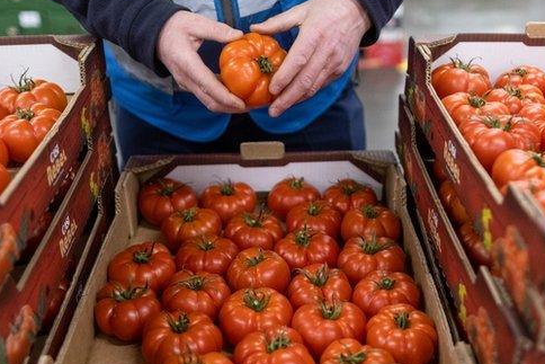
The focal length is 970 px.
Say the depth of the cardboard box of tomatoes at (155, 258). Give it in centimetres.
Looks like 100.2 centimetres.
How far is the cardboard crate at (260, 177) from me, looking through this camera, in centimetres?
Roughly 113.6 centimetres from the viewpoint.
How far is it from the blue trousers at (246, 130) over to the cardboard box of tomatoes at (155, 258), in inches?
I get 9.2 inches.
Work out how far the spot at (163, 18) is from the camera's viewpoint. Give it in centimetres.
About 92.6 centimetres from the camera.
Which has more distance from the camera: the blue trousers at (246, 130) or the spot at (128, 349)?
Farther: the blue trousers at (246, 130)
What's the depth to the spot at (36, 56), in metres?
The camera is 1.061 metres from the spot at (36, 56).
